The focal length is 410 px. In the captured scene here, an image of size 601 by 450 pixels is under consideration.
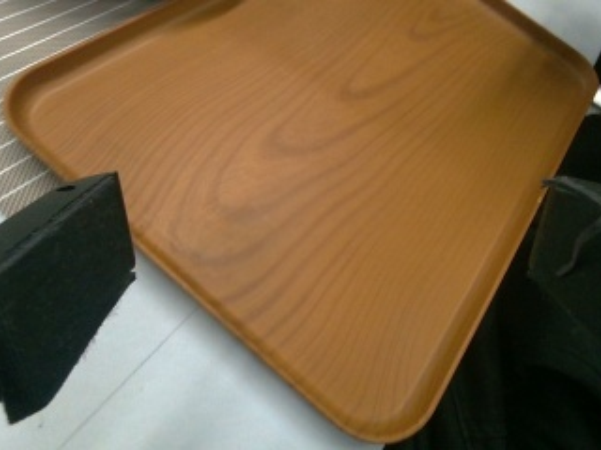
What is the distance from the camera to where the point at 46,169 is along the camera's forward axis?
0.21 meters

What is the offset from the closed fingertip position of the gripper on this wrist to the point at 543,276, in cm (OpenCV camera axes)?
(4.6, 1.5, -2.2)

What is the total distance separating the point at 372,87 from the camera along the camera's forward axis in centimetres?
28.6

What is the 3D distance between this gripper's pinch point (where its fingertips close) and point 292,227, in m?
0.11

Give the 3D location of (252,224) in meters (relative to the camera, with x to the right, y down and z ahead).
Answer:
(-0.025, -0.001, 0.216)

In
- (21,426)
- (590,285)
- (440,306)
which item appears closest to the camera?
(590,285)

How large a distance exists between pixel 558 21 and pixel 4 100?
47.0cm

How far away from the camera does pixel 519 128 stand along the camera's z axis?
1.004ft

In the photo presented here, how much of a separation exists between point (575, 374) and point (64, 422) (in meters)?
0.25

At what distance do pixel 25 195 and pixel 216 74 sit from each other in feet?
0.42

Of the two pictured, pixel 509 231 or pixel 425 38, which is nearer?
pixel 509 231

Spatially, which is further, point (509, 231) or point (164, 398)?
point (509, 231)

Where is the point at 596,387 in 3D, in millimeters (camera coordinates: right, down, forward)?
(161, 88, 218)

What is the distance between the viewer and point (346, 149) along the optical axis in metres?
0.26

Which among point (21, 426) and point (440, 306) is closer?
point (21, 426)

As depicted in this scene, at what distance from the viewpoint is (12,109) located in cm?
20.4

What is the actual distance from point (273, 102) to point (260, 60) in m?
0.04

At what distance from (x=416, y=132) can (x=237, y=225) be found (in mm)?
143

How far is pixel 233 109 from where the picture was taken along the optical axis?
24.7 cm

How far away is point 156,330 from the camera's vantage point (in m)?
0.18

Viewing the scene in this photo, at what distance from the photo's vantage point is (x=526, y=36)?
1.195 feet

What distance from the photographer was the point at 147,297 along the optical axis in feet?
0.62

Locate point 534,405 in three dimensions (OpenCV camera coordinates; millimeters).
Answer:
(132, 102, 227)

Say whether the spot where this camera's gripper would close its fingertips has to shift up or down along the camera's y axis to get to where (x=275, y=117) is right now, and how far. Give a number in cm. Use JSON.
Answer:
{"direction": "up", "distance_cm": 6.2}

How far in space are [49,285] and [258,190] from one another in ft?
0.54

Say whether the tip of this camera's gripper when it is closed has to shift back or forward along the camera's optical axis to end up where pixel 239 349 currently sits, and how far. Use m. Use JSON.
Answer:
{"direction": "forward", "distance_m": 0.082}

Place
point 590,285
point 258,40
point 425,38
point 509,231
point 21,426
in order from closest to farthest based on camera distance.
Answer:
1. point 590,285
2. point 21,426
3. point 509,231
4. point 258,40
5. point 425,38
